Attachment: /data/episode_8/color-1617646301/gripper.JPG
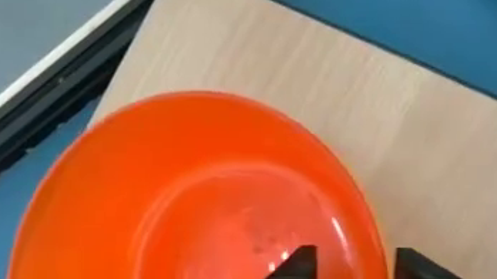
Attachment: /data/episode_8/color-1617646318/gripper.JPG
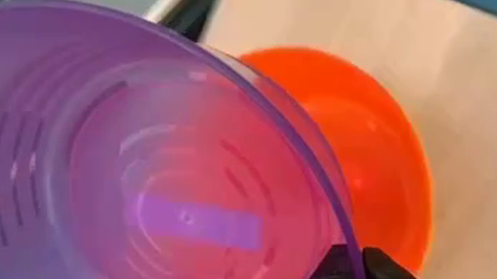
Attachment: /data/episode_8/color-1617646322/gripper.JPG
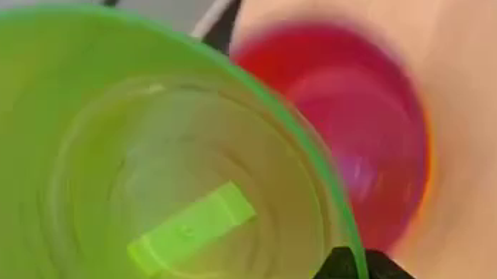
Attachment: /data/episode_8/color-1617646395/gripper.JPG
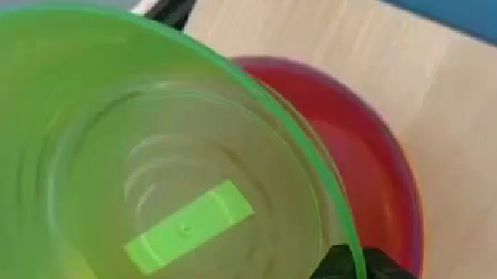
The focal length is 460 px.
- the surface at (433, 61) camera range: 19 cm
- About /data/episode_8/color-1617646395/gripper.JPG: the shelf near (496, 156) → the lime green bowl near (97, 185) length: 15 cm
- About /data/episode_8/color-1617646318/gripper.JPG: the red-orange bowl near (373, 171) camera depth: 19 cm
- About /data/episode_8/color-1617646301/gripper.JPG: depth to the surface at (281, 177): 16 cm
